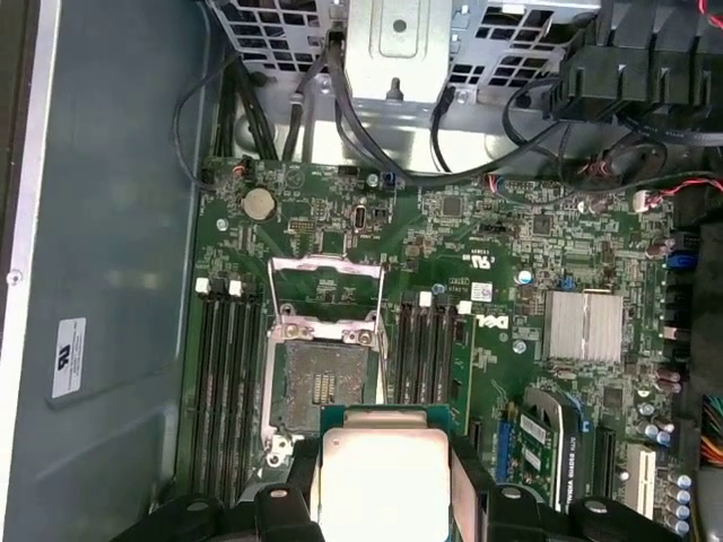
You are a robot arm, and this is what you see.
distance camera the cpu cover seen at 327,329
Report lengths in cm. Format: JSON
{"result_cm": 27.8}
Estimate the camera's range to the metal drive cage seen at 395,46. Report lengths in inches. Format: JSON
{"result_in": 8.2}
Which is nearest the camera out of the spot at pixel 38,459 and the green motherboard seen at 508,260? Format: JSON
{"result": "spot at pixel 38,459"}
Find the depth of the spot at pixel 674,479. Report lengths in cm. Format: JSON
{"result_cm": 27.2}
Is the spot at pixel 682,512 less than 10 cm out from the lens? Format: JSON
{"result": false}
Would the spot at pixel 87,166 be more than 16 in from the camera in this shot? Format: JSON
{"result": false}
